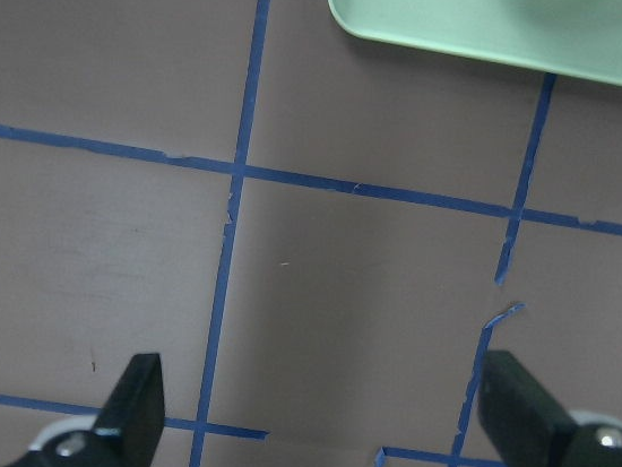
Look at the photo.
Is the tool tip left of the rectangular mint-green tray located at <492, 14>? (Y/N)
Y.

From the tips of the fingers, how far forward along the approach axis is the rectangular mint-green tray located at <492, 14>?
29.5 cm from the fingertips.

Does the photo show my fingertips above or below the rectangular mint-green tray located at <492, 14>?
The fingertips appear below the rectangular mint-green tray located at <492, 14> in the photo.

